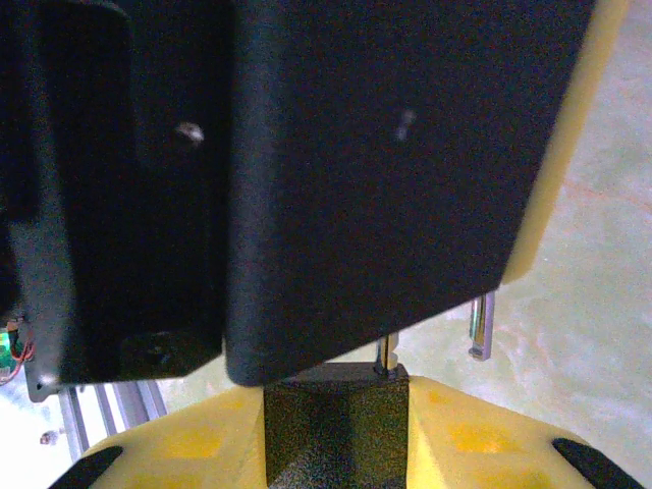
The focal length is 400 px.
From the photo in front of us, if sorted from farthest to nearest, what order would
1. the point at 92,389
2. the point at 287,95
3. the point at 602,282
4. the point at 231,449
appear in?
1. the point at 92,389
2. the point at 602,282
3. the point at 231,449
4. the point at 287,95

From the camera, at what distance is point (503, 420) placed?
71mm

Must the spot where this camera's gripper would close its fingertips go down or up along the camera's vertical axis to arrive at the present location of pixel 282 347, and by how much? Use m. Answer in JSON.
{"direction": "up", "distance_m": 0.025}

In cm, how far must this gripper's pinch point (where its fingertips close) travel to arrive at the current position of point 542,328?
11.5

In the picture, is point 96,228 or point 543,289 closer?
point 96,228

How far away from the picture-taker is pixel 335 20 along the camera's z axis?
0.031 meters

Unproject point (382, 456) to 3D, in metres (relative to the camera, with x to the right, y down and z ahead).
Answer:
(0.011, 0.044, 0.081)

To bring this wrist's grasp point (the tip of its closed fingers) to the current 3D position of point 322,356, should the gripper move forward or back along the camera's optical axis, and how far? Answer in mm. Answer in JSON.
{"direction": "back", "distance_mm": 46}

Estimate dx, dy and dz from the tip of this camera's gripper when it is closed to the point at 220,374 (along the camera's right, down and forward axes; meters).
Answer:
(-0.068, 0.042, 0.148)

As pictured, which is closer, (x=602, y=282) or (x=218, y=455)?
(x=218, y=455)

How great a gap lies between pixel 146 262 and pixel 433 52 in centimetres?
3.4

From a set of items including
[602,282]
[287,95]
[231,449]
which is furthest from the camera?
[602,282]

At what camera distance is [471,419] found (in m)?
0.072

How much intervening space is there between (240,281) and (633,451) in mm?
173

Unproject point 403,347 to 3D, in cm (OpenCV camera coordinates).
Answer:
(3.6, 5.0, 19.2)

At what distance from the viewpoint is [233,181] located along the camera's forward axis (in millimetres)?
38

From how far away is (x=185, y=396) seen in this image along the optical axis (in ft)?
0.821

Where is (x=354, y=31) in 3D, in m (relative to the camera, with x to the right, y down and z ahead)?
(0.002, -0.017, 0.032)

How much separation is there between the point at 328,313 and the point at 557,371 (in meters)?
0.155

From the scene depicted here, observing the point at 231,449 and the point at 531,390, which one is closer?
the point at 231,449

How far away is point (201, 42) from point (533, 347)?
0.175m

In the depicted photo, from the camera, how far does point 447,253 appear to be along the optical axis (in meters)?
0.046

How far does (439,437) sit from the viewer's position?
2.58 inches

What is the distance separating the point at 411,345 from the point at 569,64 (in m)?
0.165

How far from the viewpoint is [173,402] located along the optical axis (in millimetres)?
254

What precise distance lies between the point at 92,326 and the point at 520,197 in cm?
4.9

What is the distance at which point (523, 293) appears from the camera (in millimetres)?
173
